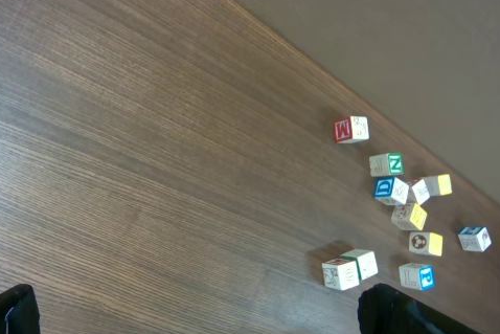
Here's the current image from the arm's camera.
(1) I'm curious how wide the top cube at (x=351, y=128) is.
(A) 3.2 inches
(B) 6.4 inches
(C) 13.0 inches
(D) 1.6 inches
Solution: (D)
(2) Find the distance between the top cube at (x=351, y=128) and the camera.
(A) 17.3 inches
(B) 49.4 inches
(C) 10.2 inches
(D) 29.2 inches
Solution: (A)
